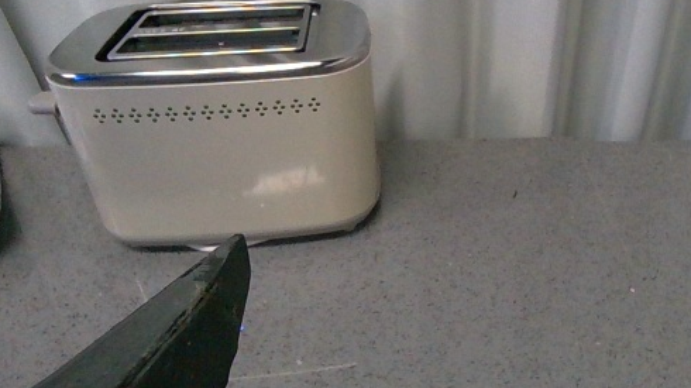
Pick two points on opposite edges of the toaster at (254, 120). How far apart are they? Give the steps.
Real size ≈ 24.0 cm
Edge pixels: (66, 132), (372, 113)
Size in pixels = √((372 - 66)² + (132 - 113)²) = 307 px
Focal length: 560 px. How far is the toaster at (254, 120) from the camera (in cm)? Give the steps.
Distance = focal length · real size / size in pixels = 560 · 24.0 / 307 = 43.8 cm
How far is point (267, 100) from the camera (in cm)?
42.8
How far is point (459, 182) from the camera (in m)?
0.60
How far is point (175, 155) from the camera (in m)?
0.44
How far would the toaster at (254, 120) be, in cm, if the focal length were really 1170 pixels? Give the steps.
Distance = focal length · real size / size in pixels = 1170 · 24.0 / 307 = 91.5 cm
